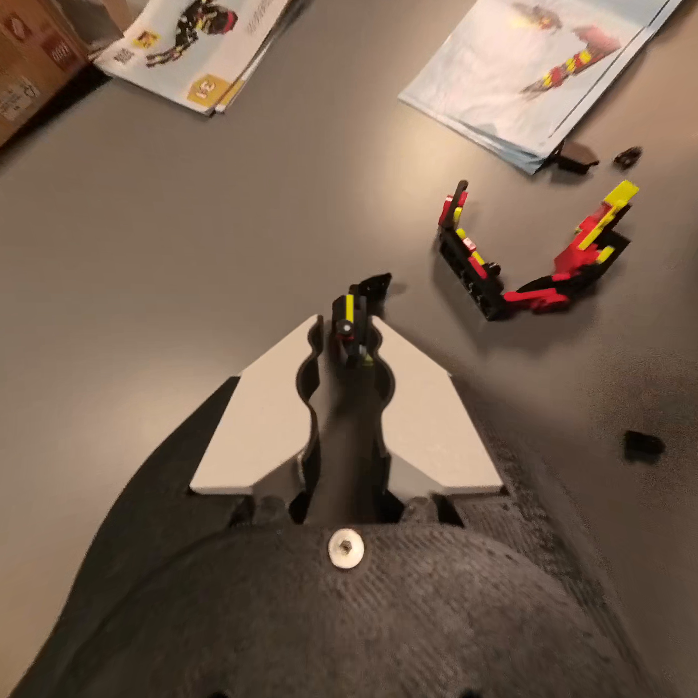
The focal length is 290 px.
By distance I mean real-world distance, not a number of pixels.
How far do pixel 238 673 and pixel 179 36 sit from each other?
34.3 cm

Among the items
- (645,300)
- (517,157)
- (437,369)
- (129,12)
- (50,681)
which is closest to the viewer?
(50,681)

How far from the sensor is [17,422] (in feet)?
0.507

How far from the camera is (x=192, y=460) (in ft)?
0.225

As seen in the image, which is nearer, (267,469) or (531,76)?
(267,469)

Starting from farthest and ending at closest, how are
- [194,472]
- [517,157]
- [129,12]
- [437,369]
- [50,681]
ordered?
[129,12] > [517,157] > [437,369] > [194,472] > [50,681]

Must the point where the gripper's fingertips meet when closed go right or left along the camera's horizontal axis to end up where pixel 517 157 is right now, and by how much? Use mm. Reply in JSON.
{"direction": "right", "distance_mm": 102}

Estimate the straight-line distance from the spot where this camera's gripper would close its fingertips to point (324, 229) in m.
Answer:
0.062

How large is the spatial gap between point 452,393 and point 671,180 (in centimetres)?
20.6

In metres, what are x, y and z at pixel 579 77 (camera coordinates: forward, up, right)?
(0.176, 0.163, 0.139)

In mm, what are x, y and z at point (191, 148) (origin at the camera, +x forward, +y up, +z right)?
(194, 133, -104)

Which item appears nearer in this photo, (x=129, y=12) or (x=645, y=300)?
(x=645, y=300)

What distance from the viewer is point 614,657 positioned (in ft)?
0.132

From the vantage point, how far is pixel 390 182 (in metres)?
0.179

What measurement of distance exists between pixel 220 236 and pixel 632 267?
231mm

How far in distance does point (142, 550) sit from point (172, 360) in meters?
0.124

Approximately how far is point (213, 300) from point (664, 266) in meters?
0.246

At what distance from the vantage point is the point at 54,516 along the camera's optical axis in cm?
14.2

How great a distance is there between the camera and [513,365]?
0.486ft

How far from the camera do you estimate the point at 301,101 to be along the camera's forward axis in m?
0.199

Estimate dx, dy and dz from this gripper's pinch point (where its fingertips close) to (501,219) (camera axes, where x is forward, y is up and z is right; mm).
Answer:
(17, 60, 88)

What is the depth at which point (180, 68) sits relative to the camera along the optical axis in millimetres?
208

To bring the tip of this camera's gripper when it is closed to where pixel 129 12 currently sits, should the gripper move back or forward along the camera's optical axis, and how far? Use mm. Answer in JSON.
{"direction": "forward", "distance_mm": 80}

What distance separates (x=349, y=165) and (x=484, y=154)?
3.27 inches

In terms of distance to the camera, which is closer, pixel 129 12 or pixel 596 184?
pixel 596 184

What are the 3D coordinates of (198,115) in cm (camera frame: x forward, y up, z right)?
(20.1, 16.0, -10.3)

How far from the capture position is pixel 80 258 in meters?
0.178
